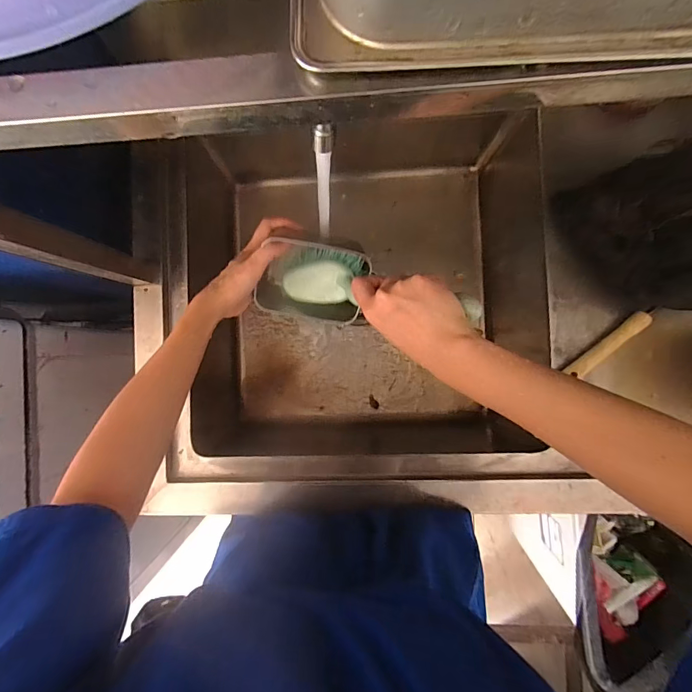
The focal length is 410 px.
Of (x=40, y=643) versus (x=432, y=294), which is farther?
(x=432, y=294)

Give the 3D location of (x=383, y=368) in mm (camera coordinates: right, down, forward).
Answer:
(70, 43, 806)

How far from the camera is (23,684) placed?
204mm

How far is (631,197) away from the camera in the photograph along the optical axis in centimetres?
46.7

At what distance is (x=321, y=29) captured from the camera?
149 millimetres

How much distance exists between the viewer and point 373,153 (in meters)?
0.72

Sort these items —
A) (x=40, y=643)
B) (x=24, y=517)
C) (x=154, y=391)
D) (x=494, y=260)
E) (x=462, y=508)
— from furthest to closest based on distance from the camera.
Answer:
1. (x=494, y=260)
2. (x=462, y=508)
3. (x=154, y=391)
4. (x=24, y=517)
5. (x=40, y=643)

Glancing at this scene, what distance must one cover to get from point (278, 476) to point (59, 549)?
32.2 cm

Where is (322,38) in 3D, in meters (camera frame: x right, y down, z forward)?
(-0.009, -0.116, 0.150)

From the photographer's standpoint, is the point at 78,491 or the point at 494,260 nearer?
the point at 78,491

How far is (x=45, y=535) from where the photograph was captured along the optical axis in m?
0.28

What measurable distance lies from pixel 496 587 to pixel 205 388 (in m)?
1.06

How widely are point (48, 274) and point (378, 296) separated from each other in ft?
4.26

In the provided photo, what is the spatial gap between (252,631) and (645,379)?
1.850ft

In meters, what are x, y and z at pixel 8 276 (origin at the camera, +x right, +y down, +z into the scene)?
(-0.992, -0.204, 1.123)

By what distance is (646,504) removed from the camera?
0.28m

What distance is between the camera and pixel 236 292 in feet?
1.47

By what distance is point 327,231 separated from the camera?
0.48 metres

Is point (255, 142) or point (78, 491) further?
point (255, 142)

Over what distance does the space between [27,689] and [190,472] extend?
0.37 m

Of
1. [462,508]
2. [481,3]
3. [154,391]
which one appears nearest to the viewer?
[481,3]

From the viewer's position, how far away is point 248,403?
791 millimetres

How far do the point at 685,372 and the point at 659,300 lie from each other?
12.4 cm
